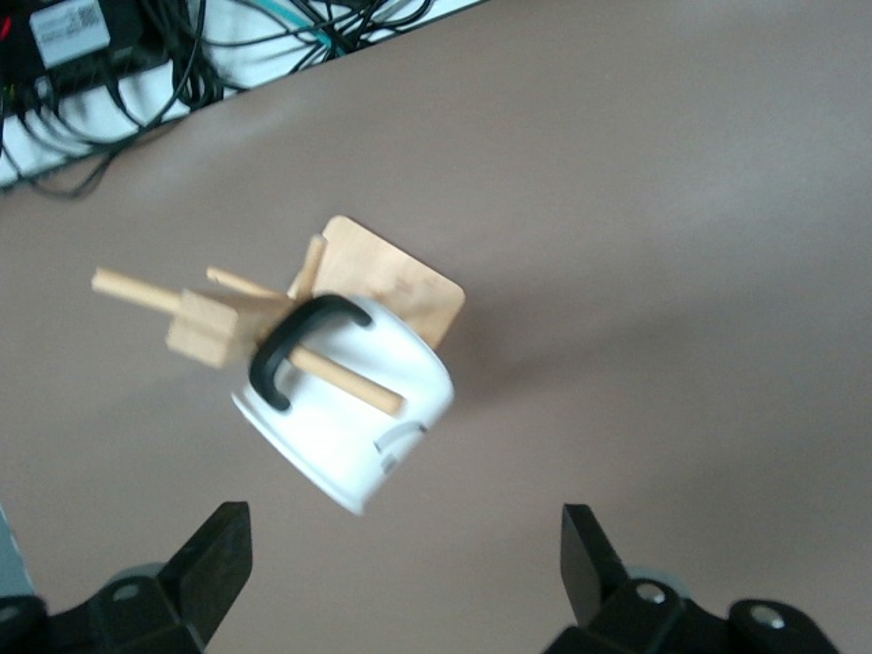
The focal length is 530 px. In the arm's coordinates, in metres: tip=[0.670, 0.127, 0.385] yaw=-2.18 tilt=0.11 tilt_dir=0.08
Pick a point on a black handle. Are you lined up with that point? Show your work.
Black handle: pixel (329, 307)
Going straight down, the gripper lands at: (458, 390)
Gap right in the picture ≈ -0.044 m
Gap up in the picture ≈ 0.074 m
Picture right, in the arm's axes = (cos(yaw), sin(yaw)) = (cos(-2.18), sin(-2.18)) = (-0.572, -0.820)
Picture up, in the arm's axes = (-sin(yaw), cos(yaw)) = (0.820, -0.572)
Move = gap right × picture right + gap up × picture up = -0.044 × (-0.572, -0.820) + 0.074 × (0.820, -0.572) = (0.086, -0.006) m
New position = tip + move = (0.670, 0.127) + (0.086, -0.006) = (0.756, 0.121) m
Distance to move = √(0.086² + (-0.006)²) = 0.086 m
Lined up (within 0.02 m)? 0.086 ≥ 0.02, so no
